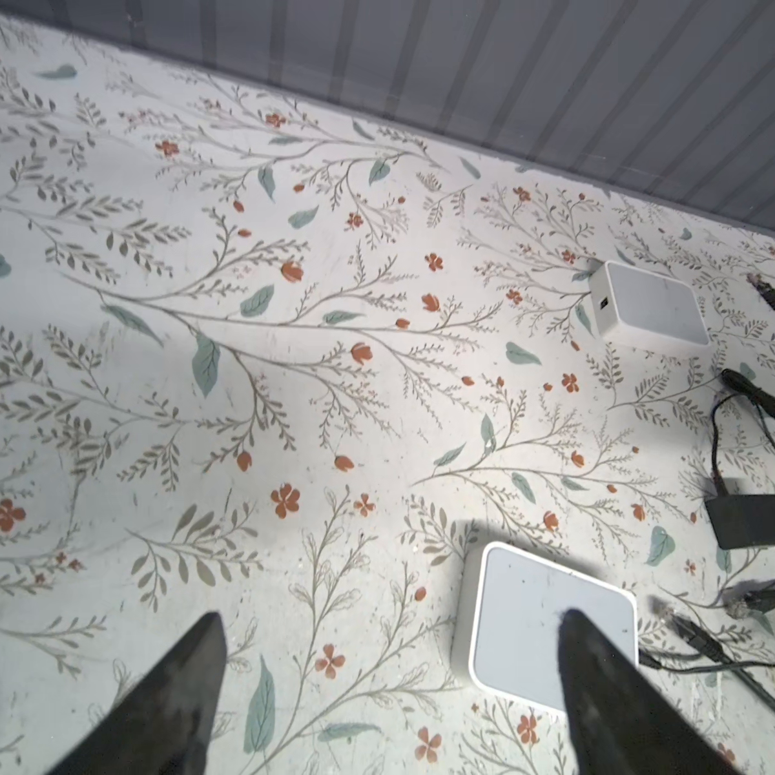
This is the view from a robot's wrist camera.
In this image, the depth of the plug near 677,624 is roughly 29.0cm.
Relative to my fingers, the plug near 677,624 is on my right.
